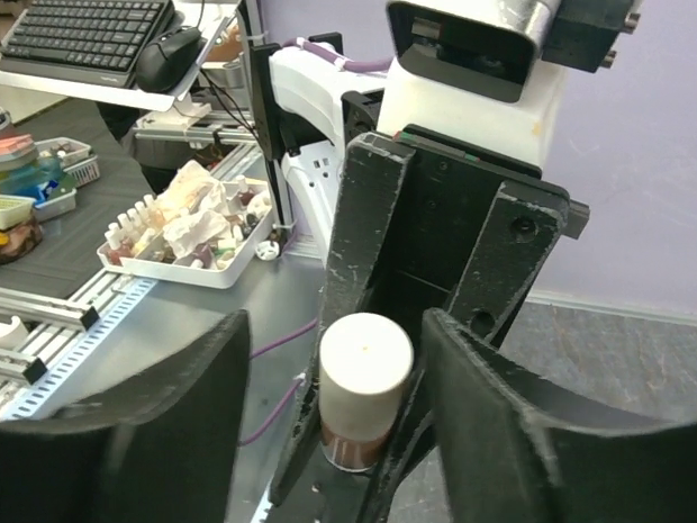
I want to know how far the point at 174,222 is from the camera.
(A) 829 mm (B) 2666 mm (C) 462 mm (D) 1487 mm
A
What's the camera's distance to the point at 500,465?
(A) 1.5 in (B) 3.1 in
B
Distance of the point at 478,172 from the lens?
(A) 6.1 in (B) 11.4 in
A
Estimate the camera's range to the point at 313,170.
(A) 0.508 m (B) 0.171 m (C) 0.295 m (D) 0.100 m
A
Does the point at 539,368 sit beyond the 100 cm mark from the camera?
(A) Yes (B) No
B
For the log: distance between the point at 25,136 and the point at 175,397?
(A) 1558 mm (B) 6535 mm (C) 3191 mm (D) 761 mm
C
